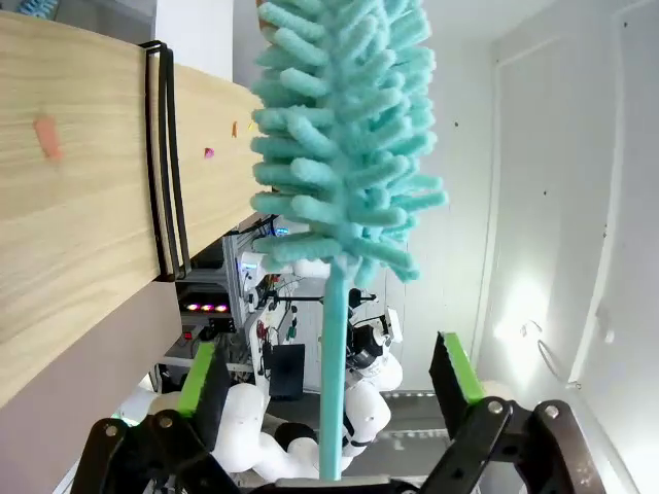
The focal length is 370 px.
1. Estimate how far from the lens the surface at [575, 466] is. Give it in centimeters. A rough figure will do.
It's 7 centimeters away.
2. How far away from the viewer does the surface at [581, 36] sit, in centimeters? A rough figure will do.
Depth: 159 centimeters.
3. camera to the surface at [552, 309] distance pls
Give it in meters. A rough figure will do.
It's about 2.24 meters away.
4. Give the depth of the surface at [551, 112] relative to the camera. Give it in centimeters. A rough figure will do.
Estimated at 213 centimeters.
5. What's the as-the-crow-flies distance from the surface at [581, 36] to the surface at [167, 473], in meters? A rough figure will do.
Roughly 2.54 meters in a straight line.
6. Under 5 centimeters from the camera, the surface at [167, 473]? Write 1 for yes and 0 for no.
0
